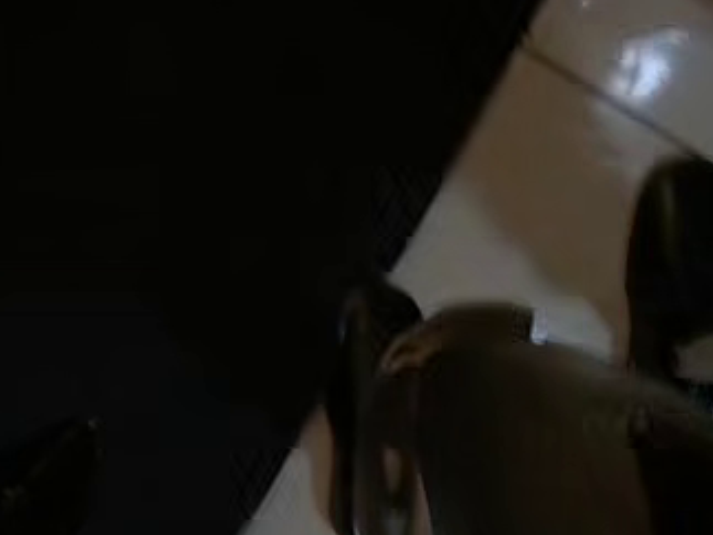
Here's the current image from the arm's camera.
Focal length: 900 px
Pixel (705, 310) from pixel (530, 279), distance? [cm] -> 11.6cm
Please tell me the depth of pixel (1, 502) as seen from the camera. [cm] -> 8.0cm
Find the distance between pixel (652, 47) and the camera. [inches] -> 23.9in
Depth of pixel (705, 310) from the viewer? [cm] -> 60.9cm
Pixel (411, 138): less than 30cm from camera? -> no
